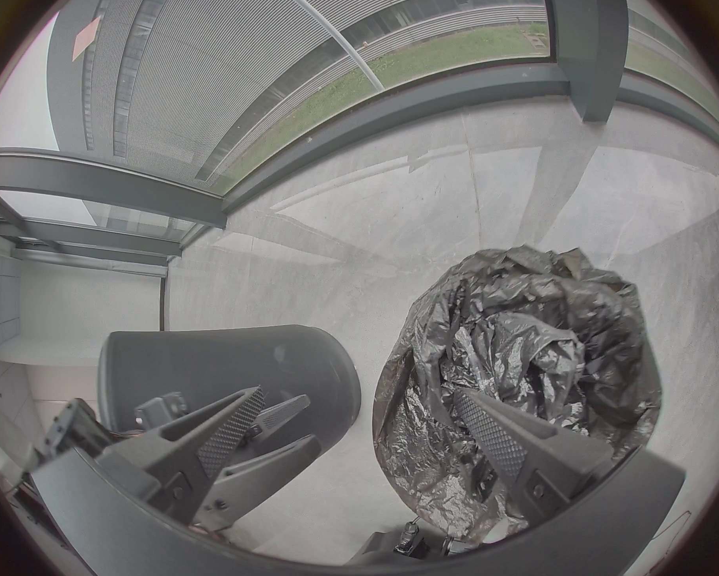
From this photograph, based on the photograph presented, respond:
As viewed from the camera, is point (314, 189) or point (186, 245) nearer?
point (314, 189)

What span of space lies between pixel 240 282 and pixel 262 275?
0.179 meters

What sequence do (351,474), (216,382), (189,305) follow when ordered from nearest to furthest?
(216,382), (351,474), (189,305)

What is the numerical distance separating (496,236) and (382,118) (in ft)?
1.201

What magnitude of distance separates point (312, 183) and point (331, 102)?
0.234 m

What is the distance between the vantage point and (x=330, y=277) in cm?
49.6

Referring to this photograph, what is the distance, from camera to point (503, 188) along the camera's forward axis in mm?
295

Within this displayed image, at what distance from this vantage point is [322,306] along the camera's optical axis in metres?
0.503

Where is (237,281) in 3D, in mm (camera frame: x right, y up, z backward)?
(-511, 30, -776)

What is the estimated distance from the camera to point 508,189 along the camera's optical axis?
0.952 feet

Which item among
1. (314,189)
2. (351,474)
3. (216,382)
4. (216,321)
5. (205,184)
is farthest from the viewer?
(216,321)

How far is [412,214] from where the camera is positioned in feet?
1.287

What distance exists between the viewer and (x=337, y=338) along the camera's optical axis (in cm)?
47.4

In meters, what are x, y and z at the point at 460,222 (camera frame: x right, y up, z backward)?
(0.184, 0.119, -0.341)

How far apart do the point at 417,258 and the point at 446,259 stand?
2.24 inches

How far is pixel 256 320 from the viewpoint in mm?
670

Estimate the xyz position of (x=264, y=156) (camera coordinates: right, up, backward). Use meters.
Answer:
(-0.334, 0.470, -0.608)

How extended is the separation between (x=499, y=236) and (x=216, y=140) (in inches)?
31.66

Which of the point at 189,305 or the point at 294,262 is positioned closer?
the point at 294,262

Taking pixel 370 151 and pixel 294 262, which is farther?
pixel 294 262

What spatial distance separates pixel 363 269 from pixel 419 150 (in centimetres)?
29.2

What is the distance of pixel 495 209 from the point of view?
306mm

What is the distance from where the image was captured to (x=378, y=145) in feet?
1.450
